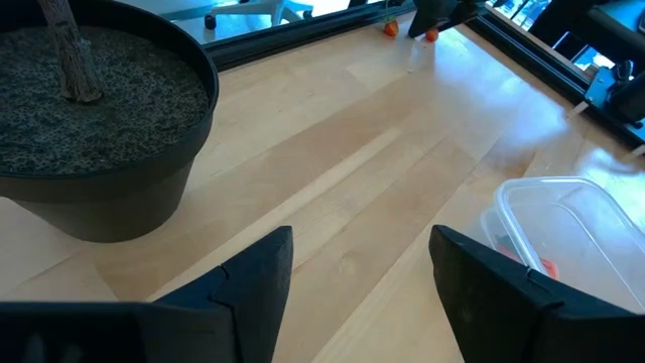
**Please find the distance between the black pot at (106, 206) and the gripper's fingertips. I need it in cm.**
12.3 cm.

